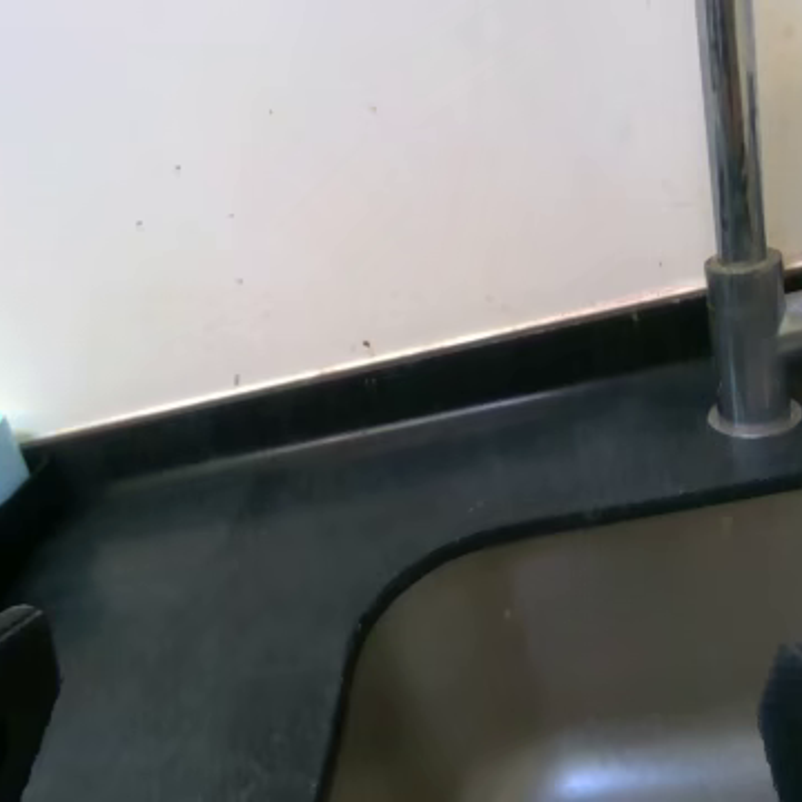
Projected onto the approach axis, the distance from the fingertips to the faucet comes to 29.9 cm.
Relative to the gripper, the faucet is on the right.
